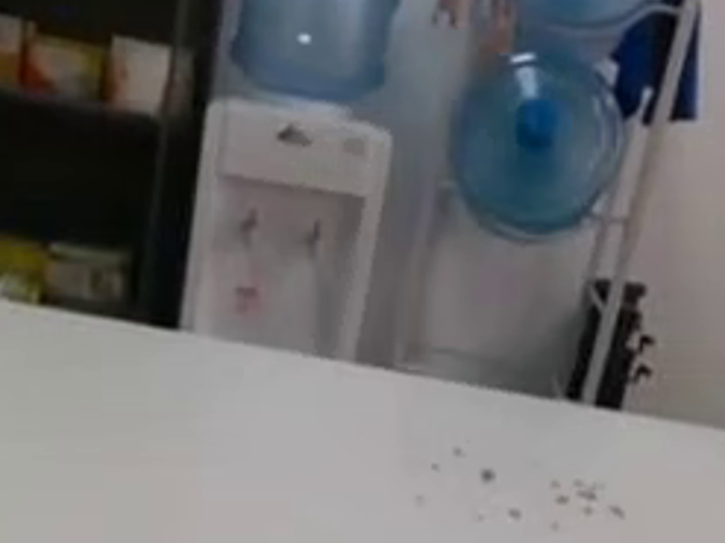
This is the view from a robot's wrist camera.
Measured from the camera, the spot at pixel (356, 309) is 1.61 metres away.
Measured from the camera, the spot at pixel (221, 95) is 1.74 metres away.
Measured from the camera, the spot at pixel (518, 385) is 2.00 metres away.
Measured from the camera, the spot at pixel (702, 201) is 1.95 metres away.
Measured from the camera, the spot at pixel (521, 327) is 1.97 metres away.
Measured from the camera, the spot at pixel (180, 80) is 1.65 metres away.
